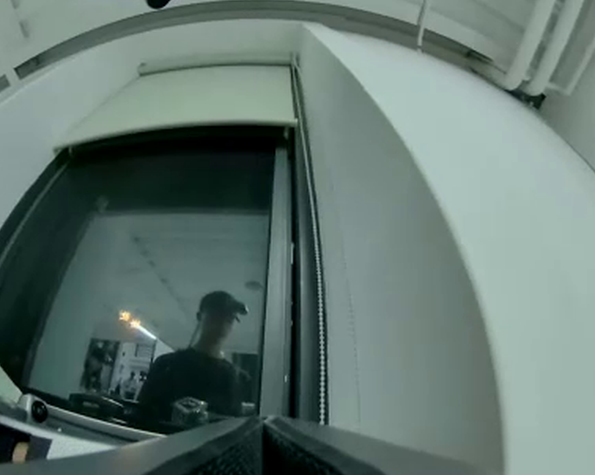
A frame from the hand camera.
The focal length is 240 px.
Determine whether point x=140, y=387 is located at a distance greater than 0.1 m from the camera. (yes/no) Yes.
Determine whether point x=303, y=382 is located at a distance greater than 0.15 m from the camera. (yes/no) Yes.
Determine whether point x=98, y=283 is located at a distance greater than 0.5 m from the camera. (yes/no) No.
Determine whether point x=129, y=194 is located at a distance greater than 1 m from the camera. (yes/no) No.
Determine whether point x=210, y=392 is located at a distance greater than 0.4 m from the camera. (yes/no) No.
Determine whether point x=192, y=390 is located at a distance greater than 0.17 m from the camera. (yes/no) Yes.
